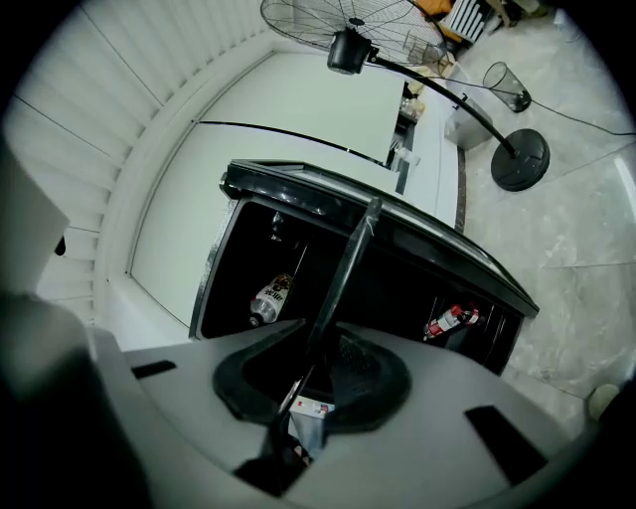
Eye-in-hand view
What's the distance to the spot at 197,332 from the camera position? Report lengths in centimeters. 25.6 centimeters
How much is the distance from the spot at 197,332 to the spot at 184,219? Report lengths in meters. 1.140 meters
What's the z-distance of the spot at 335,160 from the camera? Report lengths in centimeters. 100.5 centimeters
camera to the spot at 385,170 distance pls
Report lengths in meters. 1.012 meters
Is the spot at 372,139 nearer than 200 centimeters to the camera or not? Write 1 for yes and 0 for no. 1
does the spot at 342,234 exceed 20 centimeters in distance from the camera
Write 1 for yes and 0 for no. 1
